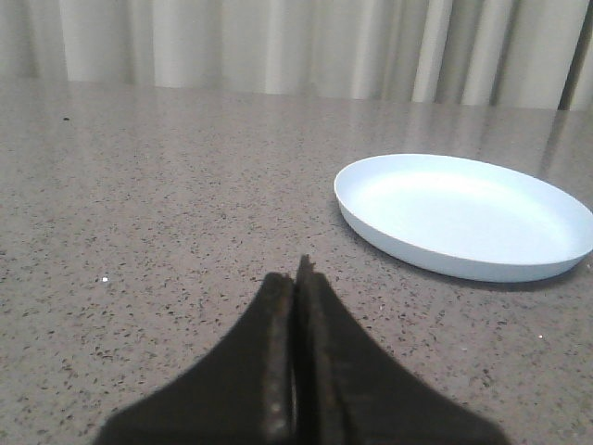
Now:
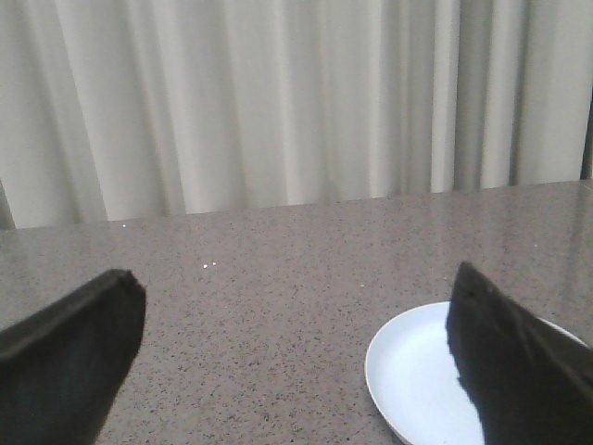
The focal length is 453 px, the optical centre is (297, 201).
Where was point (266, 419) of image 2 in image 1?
[223, 217]
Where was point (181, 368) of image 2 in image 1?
[134, 178]
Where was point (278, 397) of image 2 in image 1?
[238, 205]
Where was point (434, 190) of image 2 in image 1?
[415, 100]
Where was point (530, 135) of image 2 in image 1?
[518, 58]
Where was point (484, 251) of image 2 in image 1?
[461, 140]
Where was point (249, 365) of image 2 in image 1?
[210, 183]
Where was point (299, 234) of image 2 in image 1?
[274, 111]
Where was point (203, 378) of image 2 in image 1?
[157, 186]
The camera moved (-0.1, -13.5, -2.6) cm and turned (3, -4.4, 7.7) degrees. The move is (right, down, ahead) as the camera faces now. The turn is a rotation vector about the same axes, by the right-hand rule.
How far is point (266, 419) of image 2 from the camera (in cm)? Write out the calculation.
Same point in image 1: (223, 217)
Lens distortion: small
Without the rotation = (223, 217) rotated by (-3, 4.4, -7.7) degrees = (262, 248)
Disparity in y = 248 - 419 = -171 px
Pixels from centre = 248 - 201 = 47 px
Depth = (focal length · move down - pixels from centre · move ahead) / disparity = (453 · (-13.5) - 47 · (-2.6)) / (-171) = (-6115.5 - (-122.2)) / (-171) = -5993.3 / (-171) = 35.0 cm
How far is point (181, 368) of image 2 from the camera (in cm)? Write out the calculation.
Same point in image 1: (134, 178)
Lens distortion: small
Without the rotation = (134, 178) rotated by (-3, 4.4, -7.7) degrees = (172, 221)
Disparity in y = 221 - 368 = -147 px
Pixels from centre = 221 - 201 = 20 px
Depth = (focal length · move down - pixels from centre · move ahead) / disparity = (453 · (-13.5) - 20 · (-2.6)) / (-147) = (-6115.5 - (-52)) / (-147) = -6063.5 / (-147) = 41.2 cm
